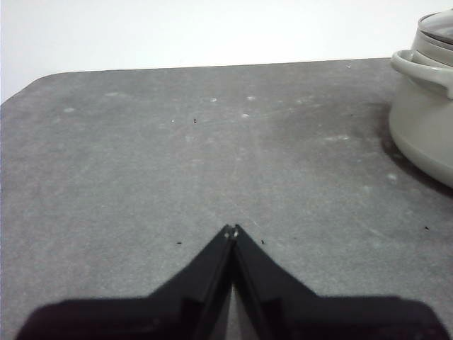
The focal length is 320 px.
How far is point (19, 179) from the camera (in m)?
0.370
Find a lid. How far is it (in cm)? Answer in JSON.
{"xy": [436, 25], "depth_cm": 33.0}
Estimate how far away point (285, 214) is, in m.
0.308
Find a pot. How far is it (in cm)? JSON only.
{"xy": [420, 118], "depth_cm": 31.9}
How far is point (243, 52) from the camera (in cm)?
71.1
